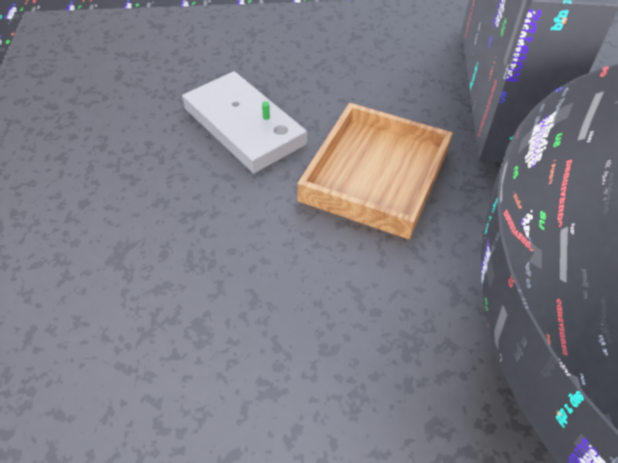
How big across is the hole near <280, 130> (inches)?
0.4 in
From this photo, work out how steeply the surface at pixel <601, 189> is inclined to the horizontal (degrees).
51°
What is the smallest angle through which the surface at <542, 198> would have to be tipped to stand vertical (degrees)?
28°
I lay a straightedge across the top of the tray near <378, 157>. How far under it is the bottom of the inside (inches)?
0.5 in
